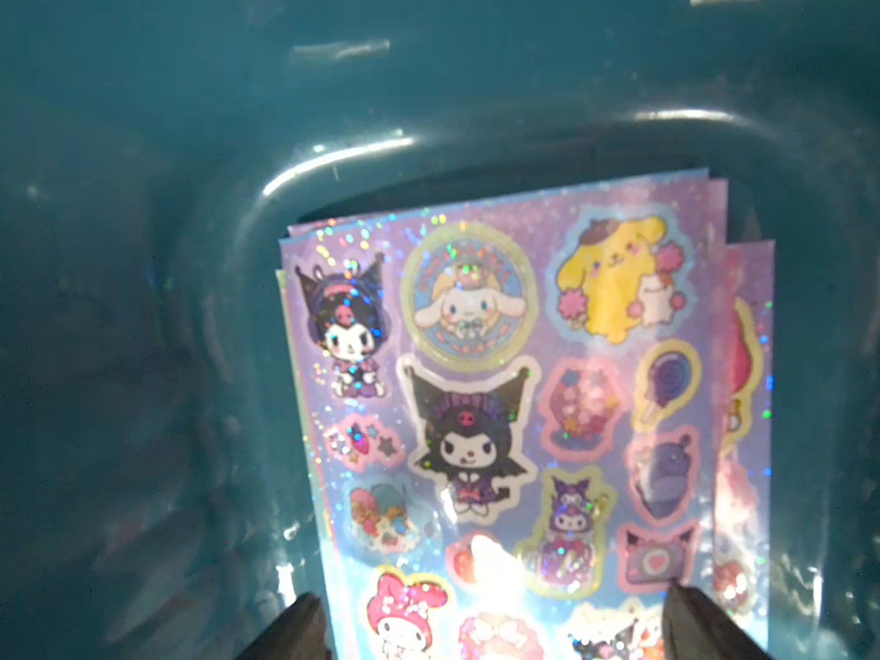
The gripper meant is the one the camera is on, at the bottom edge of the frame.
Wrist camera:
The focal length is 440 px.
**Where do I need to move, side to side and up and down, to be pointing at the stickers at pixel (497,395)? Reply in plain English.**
Move 0.1 cm left and 4.4 cm up.

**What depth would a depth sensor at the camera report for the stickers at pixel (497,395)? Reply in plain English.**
The camera is 8.7 cm from the stickers at pixel (497,395).

